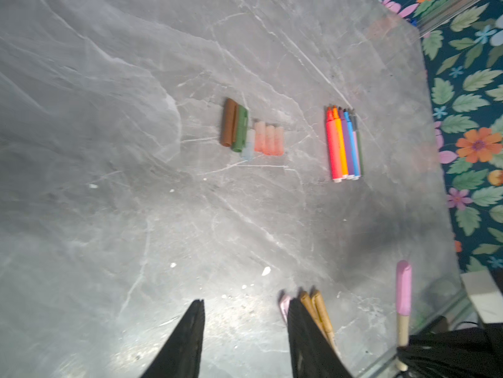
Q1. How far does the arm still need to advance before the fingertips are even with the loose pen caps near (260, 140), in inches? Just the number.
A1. 8.7

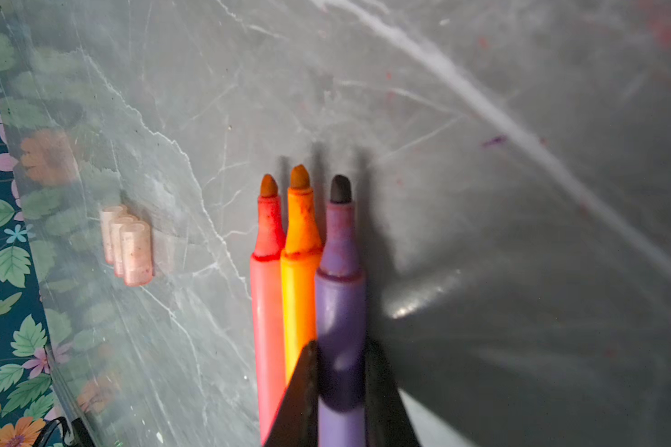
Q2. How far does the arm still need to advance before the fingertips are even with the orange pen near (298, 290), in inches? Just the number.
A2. 0.3

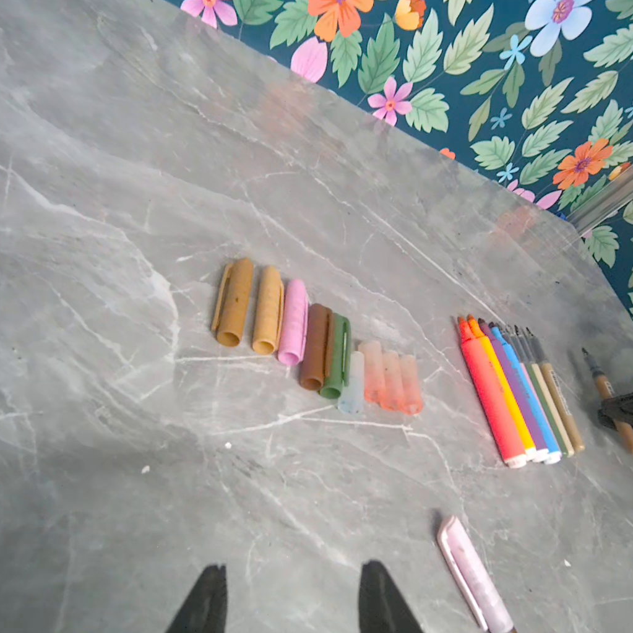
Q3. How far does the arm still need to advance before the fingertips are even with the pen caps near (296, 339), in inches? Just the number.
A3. 6.2

